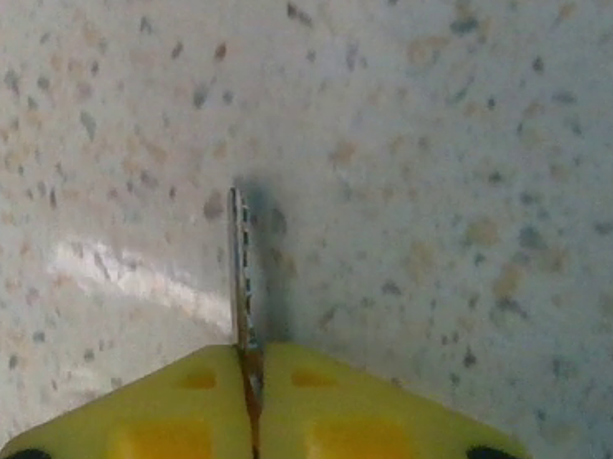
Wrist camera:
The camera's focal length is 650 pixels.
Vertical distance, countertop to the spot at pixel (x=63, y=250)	0.0 cm
